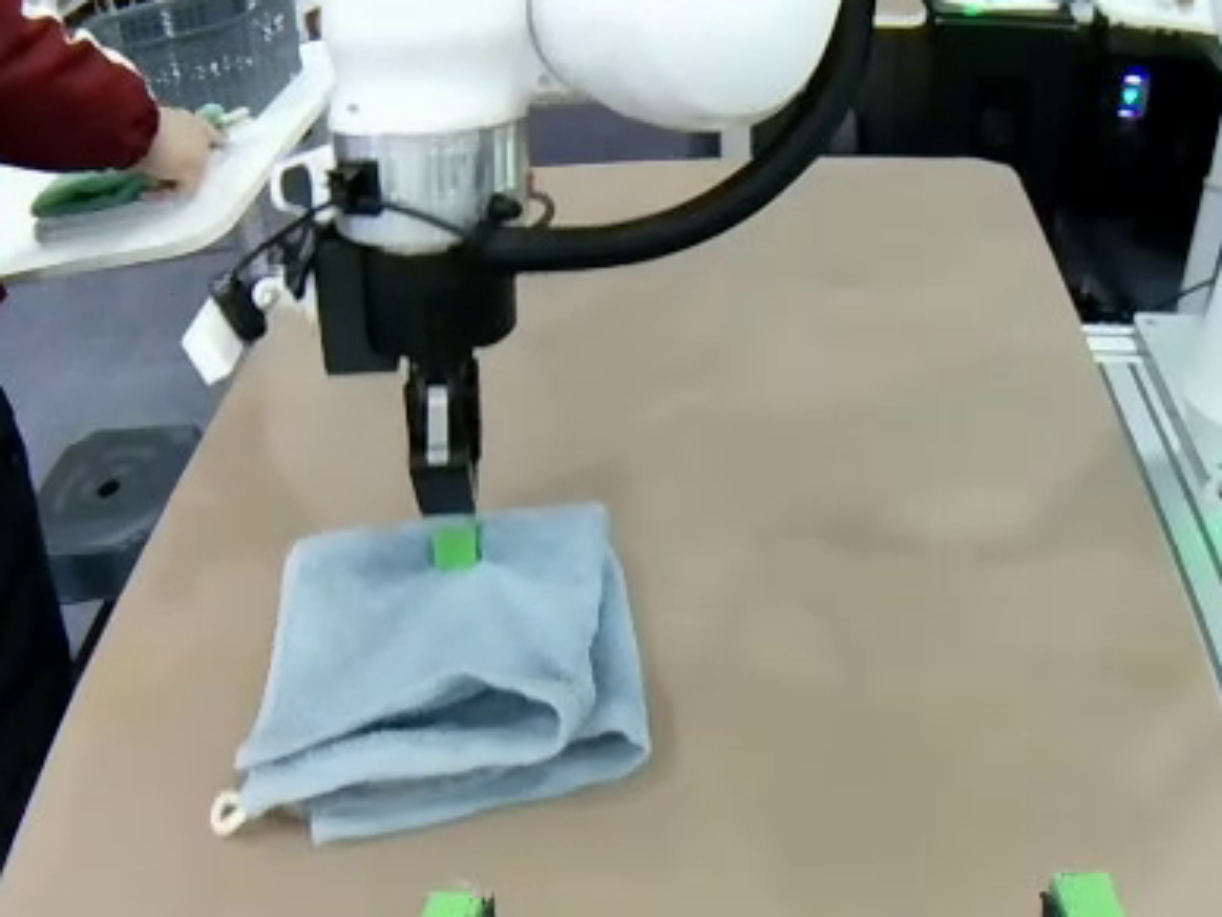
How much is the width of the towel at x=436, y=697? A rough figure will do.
In reality, the towel at x=436, y=697 is 0.18 metres wide.
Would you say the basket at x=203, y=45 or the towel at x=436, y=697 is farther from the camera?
Looking at the basket at x=203, y=45 and the towel at x=436, y=697, the one further back is the basket.
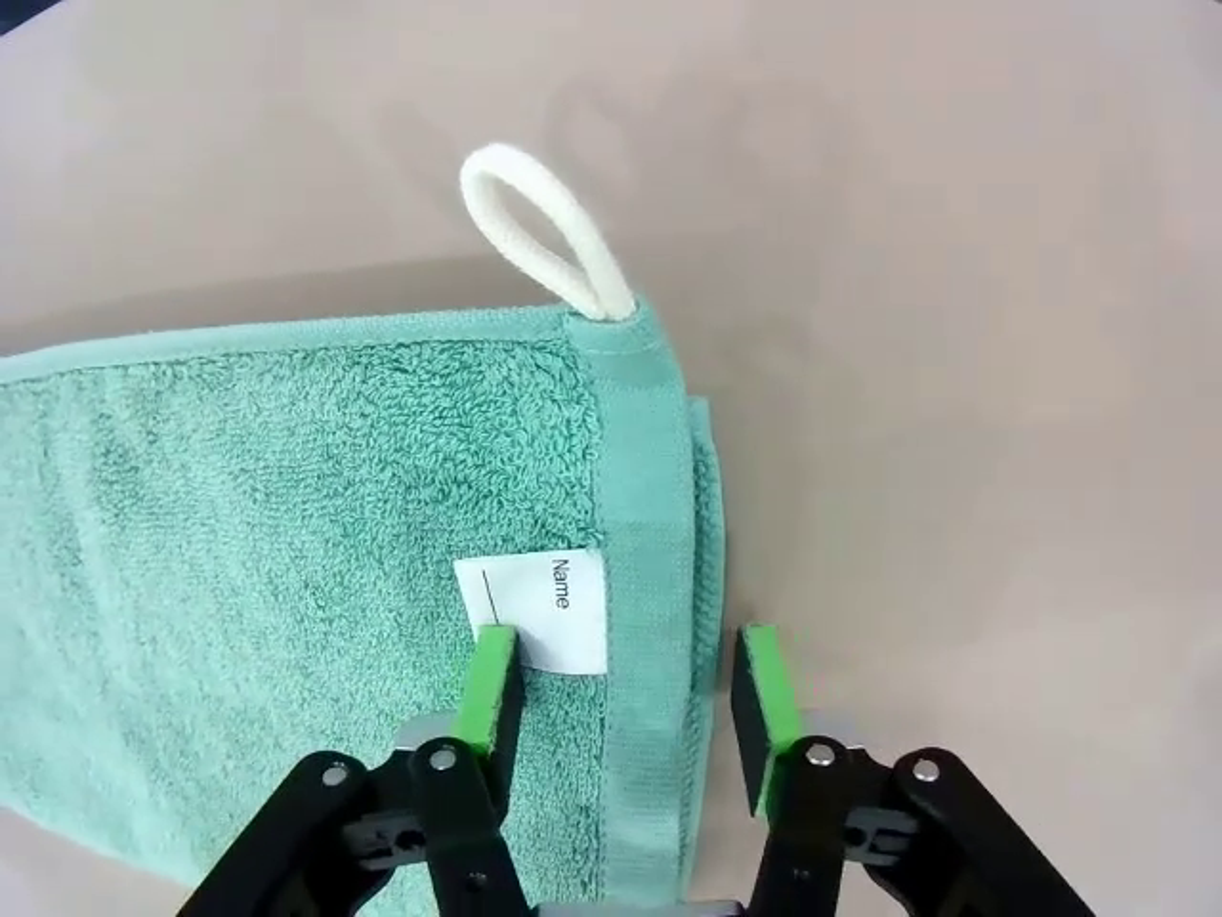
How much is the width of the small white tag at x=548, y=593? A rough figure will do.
In reality, the small white tag at x=548, y=593 is 0.03 metres wide.
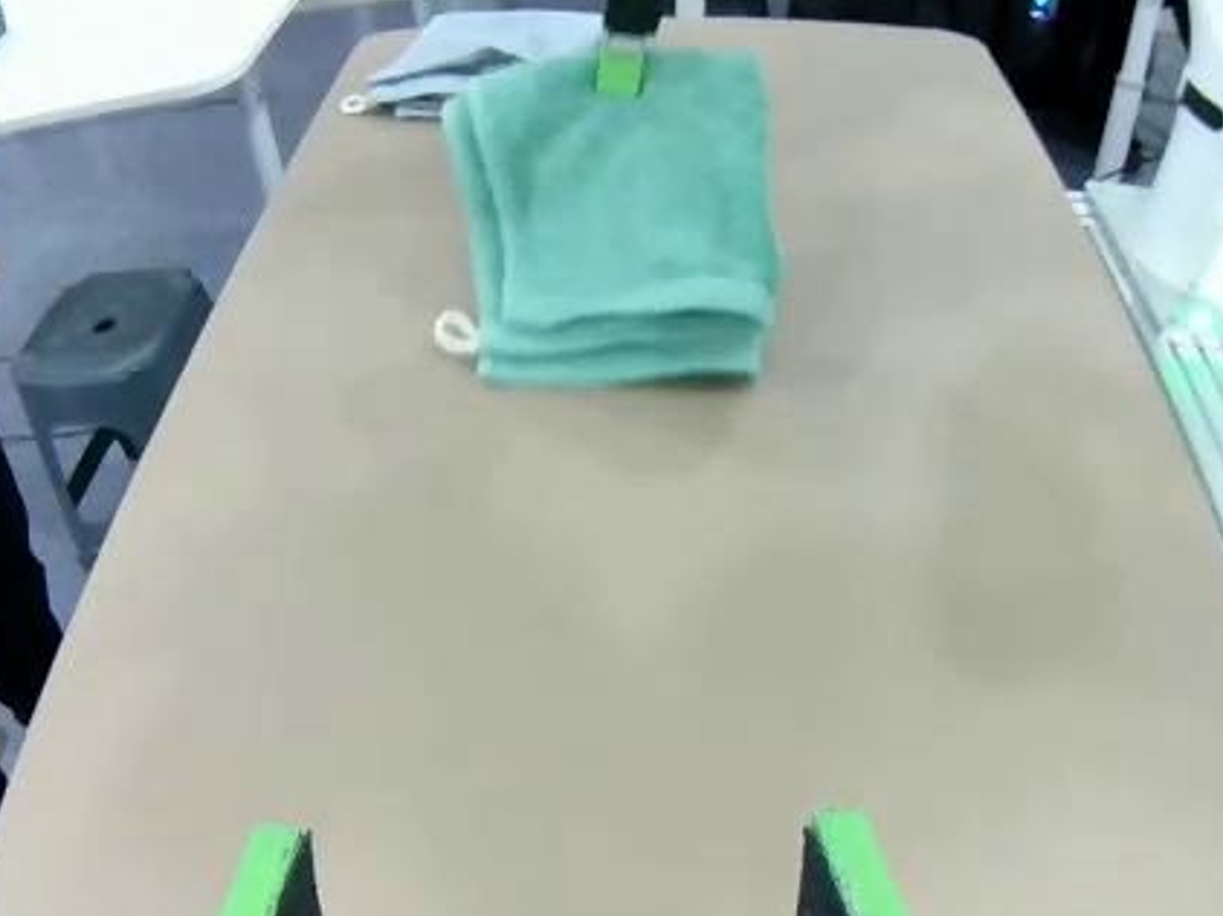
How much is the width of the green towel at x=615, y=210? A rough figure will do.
In reality, the green towel at x=615, y=210 is 0.16 metres wide.
